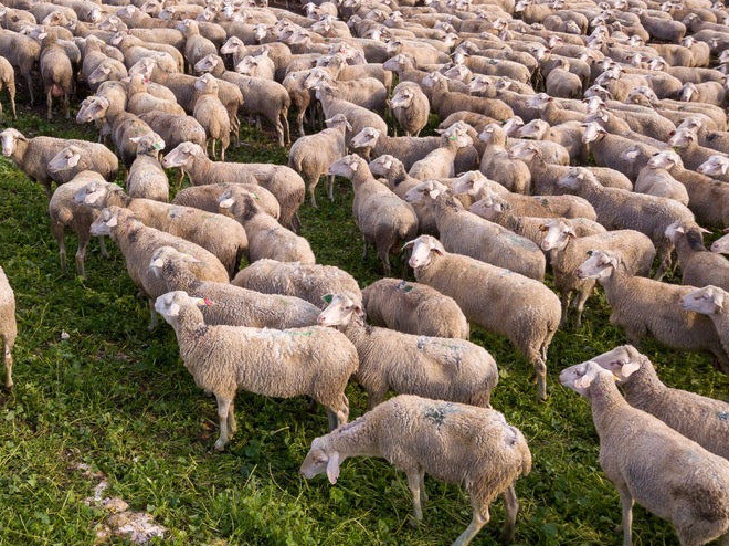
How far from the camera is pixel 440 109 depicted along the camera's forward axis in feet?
49.9

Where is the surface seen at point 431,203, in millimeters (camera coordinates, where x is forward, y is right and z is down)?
(10615, 837, -891)

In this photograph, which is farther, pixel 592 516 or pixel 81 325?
pixel 81 325

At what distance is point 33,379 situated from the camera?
7959 mm

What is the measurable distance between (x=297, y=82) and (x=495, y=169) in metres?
4.44

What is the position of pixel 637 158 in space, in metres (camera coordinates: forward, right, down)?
(12.93, 4.12, -1.76)

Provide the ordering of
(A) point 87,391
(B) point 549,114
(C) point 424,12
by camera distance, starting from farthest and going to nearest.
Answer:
1. (C) point 424,12
2. (B) point 549,114
3. (A) point 87,391

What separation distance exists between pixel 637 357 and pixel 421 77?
9.20 metres

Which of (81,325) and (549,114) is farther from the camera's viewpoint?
(549,114)

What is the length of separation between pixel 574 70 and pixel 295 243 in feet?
34.8

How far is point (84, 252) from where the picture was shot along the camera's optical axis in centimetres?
1020

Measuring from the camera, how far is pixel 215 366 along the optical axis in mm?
7410

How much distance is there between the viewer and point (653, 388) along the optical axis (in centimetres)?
762

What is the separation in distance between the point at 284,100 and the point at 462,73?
357 cm

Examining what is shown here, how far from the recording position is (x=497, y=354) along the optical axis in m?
9.36

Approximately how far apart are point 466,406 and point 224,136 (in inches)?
303

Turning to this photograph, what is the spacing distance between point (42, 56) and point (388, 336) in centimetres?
1003

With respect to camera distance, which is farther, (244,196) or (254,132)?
(254,132)

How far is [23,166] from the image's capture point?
11.2 m

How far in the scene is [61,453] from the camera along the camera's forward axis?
7.16 metres

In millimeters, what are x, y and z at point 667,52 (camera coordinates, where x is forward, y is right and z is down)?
(19972, 7134, -5248)

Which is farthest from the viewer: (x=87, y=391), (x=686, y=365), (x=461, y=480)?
(x=686, y=365)

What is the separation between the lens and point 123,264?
10295mm
